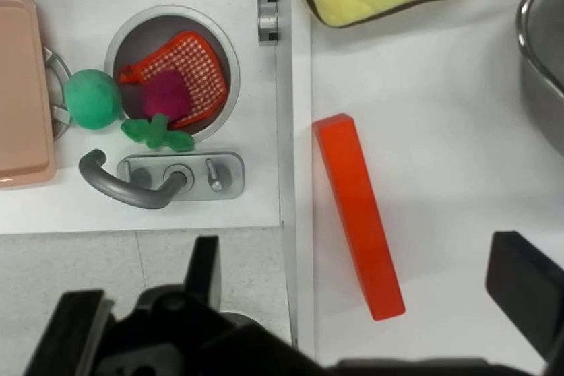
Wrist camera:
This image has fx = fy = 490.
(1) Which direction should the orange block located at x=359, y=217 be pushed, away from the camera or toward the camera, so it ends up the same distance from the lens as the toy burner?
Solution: away from the camera
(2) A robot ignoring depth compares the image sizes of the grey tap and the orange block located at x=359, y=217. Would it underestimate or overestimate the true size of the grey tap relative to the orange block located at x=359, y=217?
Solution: underestimate
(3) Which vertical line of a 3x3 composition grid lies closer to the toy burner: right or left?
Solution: left
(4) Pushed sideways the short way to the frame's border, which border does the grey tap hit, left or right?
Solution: left
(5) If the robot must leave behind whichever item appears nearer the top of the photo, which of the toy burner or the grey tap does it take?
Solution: the grey tap
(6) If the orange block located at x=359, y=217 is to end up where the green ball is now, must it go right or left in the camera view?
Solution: left
